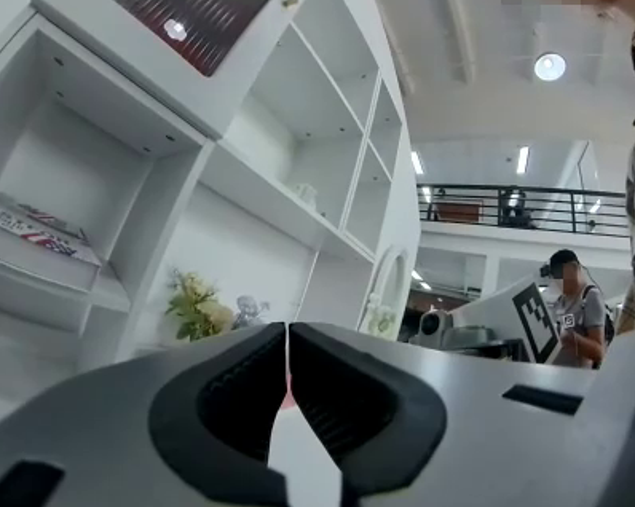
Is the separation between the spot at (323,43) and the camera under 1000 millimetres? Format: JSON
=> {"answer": true}
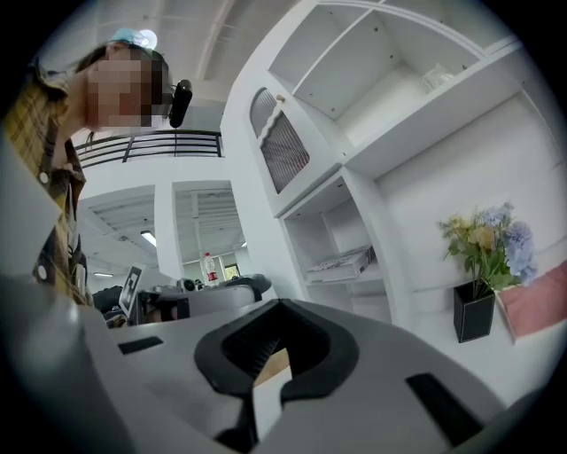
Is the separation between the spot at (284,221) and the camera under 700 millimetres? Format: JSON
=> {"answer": true}
